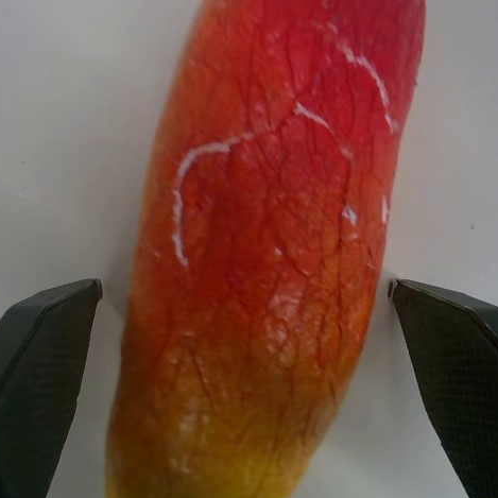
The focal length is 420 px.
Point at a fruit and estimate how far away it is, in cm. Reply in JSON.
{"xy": [272, 245], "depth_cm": 6.6}
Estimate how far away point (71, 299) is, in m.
0.074
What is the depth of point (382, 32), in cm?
6.9
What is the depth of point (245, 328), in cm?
6.6
